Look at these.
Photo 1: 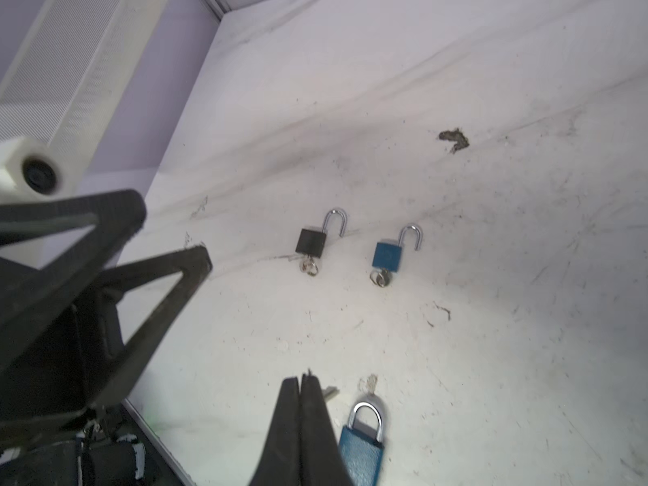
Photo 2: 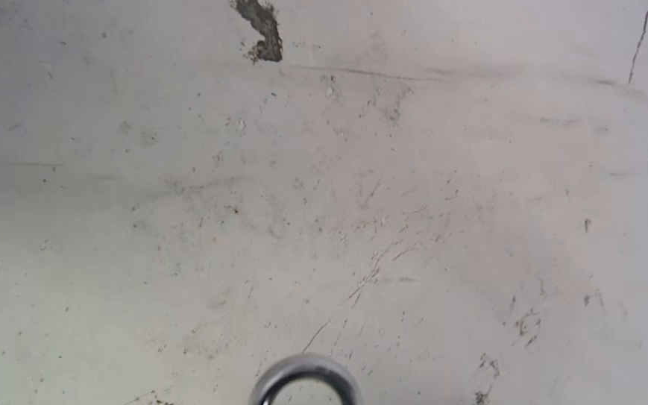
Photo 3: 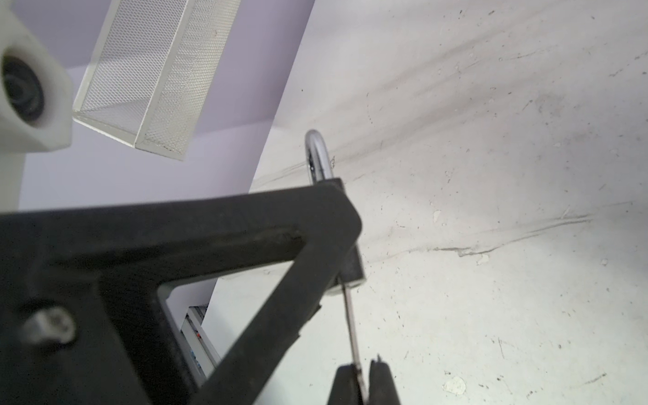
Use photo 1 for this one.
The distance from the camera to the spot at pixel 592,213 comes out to 23.7cm.
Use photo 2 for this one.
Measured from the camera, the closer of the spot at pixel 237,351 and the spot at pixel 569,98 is the spot at pixel 237,351.
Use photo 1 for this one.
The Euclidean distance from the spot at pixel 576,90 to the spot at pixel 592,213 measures 11.2cm.
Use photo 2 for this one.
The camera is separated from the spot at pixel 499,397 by 33.6cm.
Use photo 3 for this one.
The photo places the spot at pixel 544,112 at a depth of 22.5cm.
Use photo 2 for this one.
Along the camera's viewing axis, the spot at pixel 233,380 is 22.5cm out.
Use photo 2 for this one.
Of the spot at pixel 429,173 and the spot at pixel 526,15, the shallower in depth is the spot at pixel 429,173.
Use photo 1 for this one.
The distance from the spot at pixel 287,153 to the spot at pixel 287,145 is 1.3cm.
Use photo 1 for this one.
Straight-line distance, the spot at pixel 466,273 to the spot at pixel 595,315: 8.3cm.
